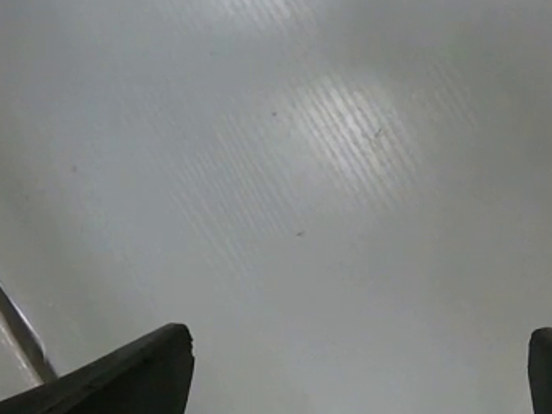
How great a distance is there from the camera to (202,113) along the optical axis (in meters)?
0.320

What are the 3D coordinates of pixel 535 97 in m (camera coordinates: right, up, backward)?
(0.123, 0.053, -0.290)

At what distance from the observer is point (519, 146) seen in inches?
11.39

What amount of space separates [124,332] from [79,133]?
0.327ft

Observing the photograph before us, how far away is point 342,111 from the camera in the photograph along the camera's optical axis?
30.7 centimetres

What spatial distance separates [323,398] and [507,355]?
90 mm

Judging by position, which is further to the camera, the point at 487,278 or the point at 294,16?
the point at 294,16

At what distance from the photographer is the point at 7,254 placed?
331 millimetres

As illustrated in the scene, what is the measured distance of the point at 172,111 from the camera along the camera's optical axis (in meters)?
0.323

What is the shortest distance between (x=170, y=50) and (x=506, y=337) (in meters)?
0.214

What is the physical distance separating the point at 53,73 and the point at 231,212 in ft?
0.371

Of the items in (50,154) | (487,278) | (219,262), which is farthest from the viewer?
(50,154)

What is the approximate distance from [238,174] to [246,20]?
7.6cm

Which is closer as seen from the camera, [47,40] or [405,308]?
[405,308]

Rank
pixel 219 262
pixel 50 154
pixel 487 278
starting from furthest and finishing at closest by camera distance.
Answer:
1. pixel 50 154
2. pixel 219 262
3. pixel 487 278

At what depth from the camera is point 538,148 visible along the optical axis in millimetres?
288

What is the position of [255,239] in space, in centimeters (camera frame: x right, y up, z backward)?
(-0.9, -1.6, -30.9)

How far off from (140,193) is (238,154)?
0.168ft

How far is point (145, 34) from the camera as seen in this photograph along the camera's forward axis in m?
0.330

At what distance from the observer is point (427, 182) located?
0.296m

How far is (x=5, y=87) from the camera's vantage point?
34.0 centimetres

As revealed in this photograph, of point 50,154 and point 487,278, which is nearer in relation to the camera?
point 487,278

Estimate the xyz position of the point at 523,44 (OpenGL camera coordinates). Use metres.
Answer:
(0.119, 0.079, -0.294)
